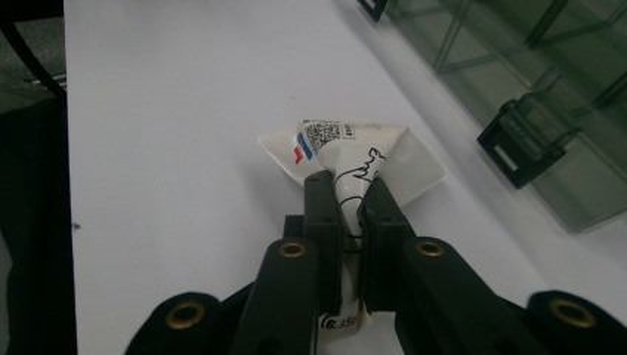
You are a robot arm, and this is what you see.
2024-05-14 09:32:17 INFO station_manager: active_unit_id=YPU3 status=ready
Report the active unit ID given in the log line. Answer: The active unit ID is YPU3.
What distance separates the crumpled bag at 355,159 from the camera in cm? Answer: 9.3 centimetres
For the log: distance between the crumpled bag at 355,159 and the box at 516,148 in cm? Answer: 7.1 centimetres
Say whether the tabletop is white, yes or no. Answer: Yes, the tabletop is white.
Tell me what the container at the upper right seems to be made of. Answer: It seems to be made of clear plastic or glass, with black latches.
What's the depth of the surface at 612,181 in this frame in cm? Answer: 10.0 centimetres
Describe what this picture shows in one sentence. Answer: A black two-fingered gripper pinches a crumpled white printed wrapper over a white surface, with a clear container with black latches at the upper right.
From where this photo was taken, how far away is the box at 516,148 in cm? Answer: 12.1 centimetres
